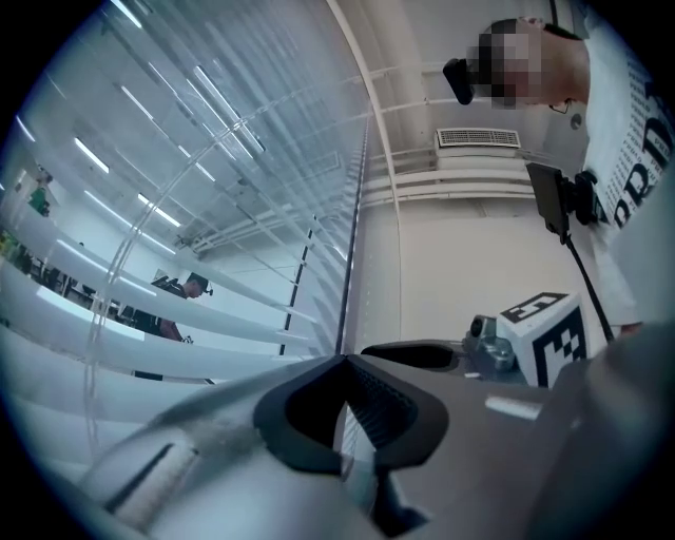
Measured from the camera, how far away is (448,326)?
1.232 meters

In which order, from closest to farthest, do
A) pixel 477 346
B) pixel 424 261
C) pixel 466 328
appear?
pixel 477 346 < pixel 466 328 < pixel 424 261

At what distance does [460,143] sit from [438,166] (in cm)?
33.8

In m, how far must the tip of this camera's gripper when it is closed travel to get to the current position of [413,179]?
1.803

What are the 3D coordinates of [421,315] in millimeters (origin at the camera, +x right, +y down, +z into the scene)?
(748, 412, 1349)

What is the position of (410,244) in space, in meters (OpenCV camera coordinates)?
(0.793, -0.306, 1.690)

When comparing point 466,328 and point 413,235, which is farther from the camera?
point 413,235

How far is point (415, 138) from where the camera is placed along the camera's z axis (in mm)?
1502

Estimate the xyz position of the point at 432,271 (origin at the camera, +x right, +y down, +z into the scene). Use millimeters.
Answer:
(943, 3, 1486)

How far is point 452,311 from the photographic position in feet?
4.161

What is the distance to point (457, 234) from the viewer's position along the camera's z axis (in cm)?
156.9

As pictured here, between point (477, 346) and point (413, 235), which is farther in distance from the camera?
point (413, 235)

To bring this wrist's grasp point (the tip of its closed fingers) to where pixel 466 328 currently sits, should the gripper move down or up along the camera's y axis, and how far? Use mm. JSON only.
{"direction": "down", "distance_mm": 463}

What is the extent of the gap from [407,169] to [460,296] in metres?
1.598

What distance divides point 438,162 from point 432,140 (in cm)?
45.6

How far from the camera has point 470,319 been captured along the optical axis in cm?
118.5

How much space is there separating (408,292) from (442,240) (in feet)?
2.427

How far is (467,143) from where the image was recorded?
3.545ft

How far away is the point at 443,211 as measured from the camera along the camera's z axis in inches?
69.05

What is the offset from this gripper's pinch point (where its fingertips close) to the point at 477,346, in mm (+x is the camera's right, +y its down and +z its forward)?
(118, 16, 1)

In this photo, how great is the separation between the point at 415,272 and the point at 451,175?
3.617ft

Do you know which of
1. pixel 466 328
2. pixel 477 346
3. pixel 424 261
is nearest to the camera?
pixel 477 346

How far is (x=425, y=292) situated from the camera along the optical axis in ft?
4.668

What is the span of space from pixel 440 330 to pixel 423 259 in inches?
28.73

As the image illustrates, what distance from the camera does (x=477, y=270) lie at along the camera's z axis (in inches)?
52.50

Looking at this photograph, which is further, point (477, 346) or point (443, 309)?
point (443, 309)
